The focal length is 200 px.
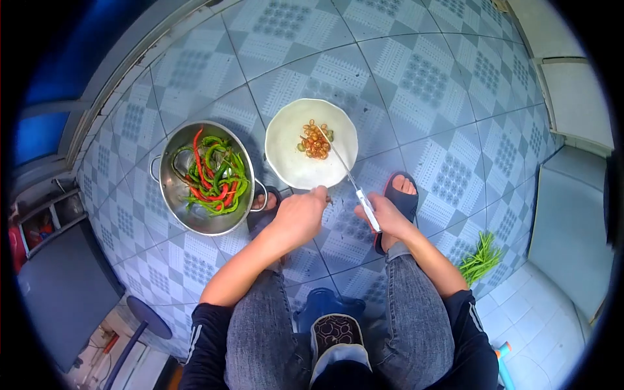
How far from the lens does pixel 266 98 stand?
17.68 inches

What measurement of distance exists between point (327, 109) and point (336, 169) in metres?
0.137

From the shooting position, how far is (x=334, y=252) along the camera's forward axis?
22.81 inches

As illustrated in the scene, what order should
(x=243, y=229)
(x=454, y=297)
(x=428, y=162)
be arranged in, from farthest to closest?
(x=243, y=229), (x=428, y=162), (x=454, y=297)

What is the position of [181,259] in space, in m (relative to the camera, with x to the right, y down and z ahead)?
(-0.505, 0.220, 0.609)

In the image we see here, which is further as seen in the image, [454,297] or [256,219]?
[256,219]

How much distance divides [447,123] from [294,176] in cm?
46.0

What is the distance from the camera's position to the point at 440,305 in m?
0.252

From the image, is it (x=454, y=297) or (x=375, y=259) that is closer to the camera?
(x=454, y=297)

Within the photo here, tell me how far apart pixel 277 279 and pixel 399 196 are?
356 mm

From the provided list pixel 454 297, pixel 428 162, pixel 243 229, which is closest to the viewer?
pixel 454 297

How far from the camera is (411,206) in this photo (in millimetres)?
489

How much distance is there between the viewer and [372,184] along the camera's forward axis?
20.25 inches

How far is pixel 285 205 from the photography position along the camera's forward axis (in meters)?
0.326

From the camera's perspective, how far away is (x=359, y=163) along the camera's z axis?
0.499 metres

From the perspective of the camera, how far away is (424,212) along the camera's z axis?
53.9 centimetres

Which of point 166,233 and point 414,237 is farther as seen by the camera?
point 166,233

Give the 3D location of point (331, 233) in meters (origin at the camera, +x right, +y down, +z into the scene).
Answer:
(0.046, 0.091, 0.560)

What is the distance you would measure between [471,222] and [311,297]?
630 mm

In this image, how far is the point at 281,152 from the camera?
45.1 centimetres

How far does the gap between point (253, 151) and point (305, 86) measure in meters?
0.215

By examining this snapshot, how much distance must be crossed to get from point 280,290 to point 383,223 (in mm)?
237

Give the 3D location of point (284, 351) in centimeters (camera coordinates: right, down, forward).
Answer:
(-4.1, 20.5, 21.3)
